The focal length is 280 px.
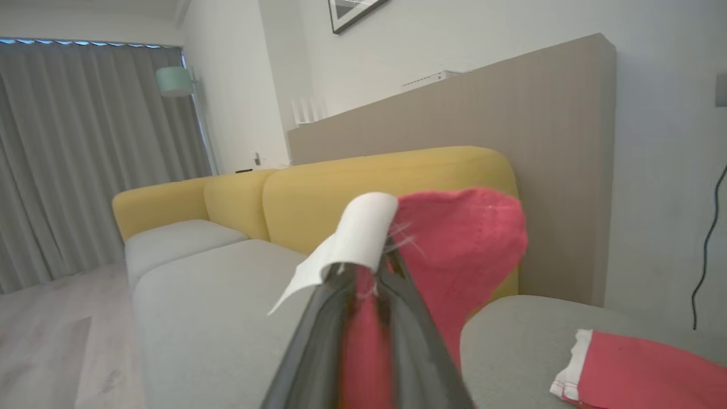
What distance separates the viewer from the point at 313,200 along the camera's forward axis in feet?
3.415

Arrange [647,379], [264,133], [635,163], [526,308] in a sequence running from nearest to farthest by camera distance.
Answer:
[647,379] < [526,308] < [635,163] < [264,133]

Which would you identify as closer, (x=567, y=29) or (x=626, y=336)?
(x=626, y=336)

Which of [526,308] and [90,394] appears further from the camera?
[90,394]

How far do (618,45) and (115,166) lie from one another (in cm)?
358.2

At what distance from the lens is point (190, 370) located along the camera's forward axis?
0.501 meters

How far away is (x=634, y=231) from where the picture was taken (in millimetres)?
779

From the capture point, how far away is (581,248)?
708 millimetres

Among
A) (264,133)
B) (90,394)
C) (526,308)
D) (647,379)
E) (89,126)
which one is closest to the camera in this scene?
(647,379)

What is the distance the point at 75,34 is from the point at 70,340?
266.1cm

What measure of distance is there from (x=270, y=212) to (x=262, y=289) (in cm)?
67.8

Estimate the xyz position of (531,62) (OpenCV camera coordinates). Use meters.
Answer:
(0.425, -0.392, 0.685)

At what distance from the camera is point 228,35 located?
1924mm

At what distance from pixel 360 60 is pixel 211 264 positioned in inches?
47.65

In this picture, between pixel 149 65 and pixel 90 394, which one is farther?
pixel 149 65

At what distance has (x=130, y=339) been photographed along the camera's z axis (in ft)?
4.132

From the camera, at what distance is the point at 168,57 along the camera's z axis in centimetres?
280.9

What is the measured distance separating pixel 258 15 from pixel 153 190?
1534 millimetres

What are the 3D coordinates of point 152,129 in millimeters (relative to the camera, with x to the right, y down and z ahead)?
(-2140, -891, 2752)

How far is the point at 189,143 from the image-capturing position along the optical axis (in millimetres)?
2987

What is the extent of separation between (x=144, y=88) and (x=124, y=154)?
699mm

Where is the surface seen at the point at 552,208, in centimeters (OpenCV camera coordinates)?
(50.9, -2.2, 73.4)

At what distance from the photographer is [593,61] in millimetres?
595
